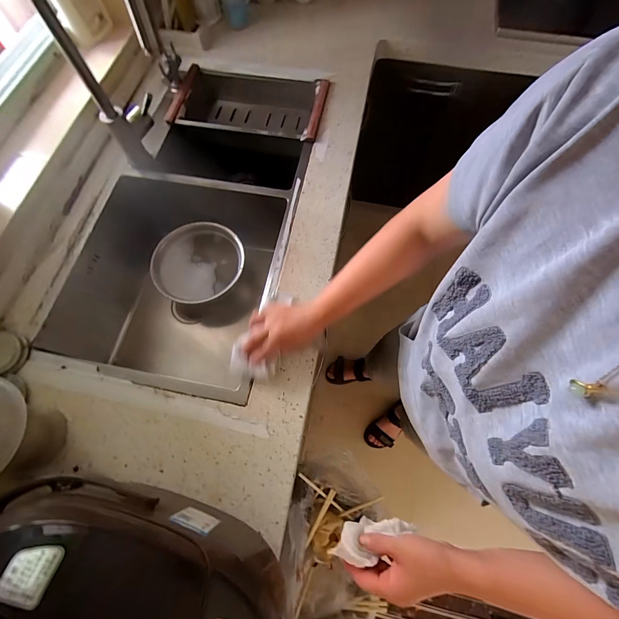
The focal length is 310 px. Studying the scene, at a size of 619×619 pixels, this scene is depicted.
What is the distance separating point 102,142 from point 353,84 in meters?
0.607

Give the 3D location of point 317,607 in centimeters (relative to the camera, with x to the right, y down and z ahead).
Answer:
(1.3, 50.1, 52.7)

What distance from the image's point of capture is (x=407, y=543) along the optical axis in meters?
0.356

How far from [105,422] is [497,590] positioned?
563 mm

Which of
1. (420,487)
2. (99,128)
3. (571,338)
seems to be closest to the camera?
(571,338)

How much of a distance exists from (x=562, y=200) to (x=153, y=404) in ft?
1.882

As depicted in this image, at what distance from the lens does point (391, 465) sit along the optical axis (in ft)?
3.856

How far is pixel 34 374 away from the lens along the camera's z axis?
53.3 cm

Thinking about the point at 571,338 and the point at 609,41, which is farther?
the point at 571,338

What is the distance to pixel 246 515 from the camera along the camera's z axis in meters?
0.462

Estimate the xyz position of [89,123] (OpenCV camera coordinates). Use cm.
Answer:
(-44.5, -37.6, 63.4)

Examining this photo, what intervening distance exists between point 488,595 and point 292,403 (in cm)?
31.6

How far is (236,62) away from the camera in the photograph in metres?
0.821

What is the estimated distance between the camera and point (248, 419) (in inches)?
20.01

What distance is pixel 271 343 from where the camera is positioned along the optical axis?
0.504m

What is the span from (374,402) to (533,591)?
3.322 feet

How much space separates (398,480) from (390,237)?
1.066 metres

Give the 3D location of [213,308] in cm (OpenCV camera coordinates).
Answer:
(-26.4, -0.3, 85.9)

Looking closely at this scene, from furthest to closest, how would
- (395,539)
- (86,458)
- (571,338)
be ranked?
1. (86,458)
2. (395,539)
3. (571,338)

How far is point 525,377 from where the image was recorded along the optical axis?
23.9 cm

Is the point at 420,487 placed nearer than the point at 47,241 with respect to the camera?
No

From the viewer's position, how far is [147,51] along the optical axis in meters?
0.424
